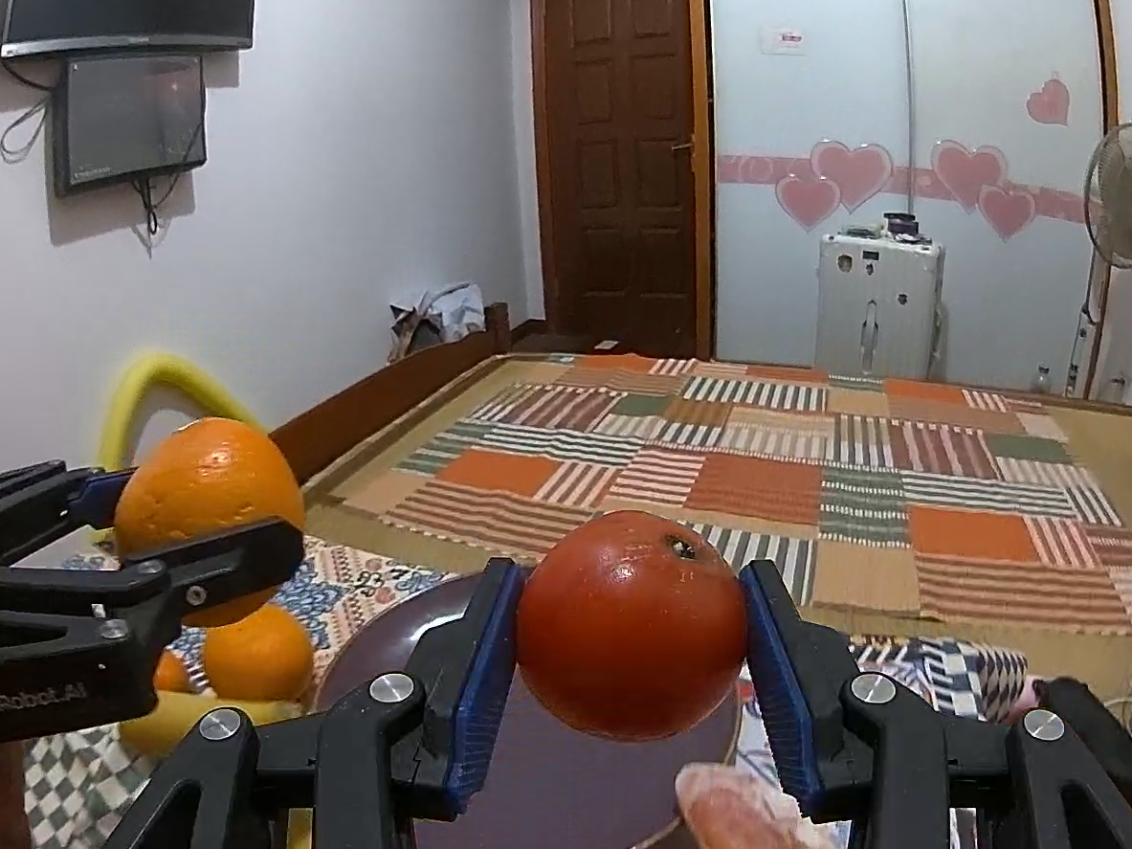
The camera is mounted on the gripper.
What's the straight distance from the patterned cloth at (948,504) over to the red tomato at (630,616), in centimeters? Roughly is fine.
Roughly 79cm in a straight line.
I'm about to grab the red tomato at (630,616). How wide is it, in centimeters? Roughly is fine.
4cm
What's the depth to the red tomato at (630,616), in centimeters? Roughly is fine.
Roughly 10cm from the viewpoint.
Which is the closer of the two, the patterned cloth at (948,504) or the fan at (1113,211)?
The patterned cloth is closer.
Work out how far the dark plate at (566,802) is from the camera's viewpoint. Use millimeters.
Approximately 201mm.
